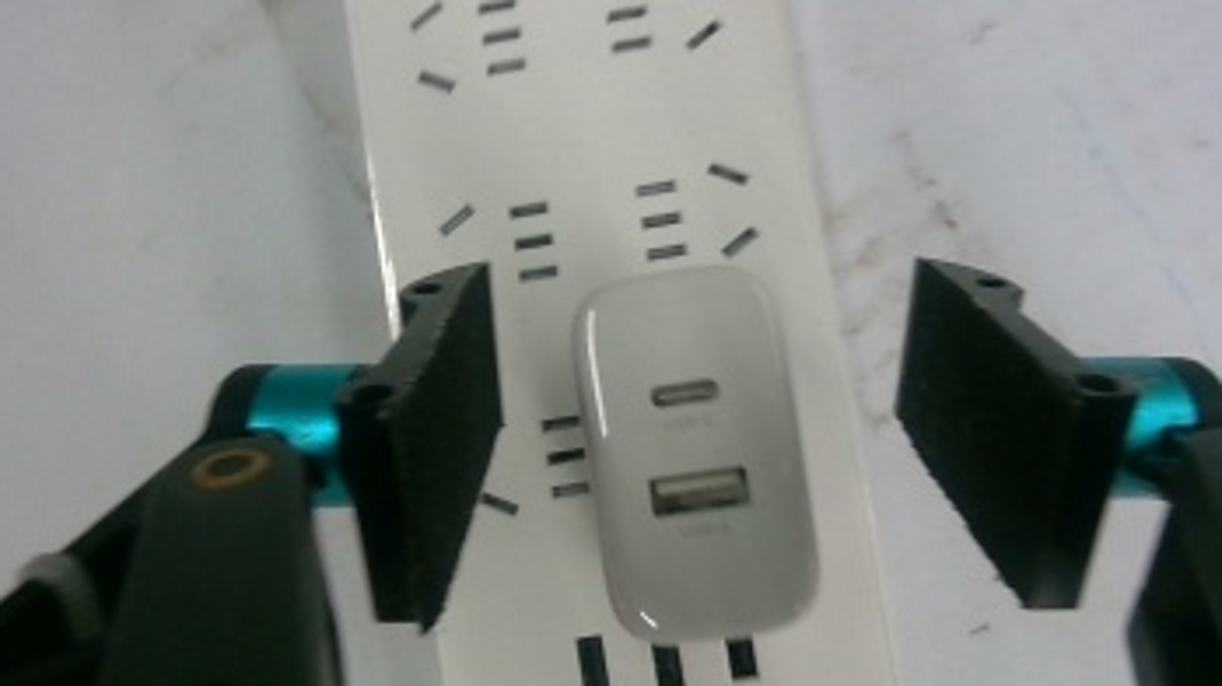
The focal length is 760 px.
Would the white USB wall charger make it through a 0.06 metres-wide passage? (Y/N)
Y
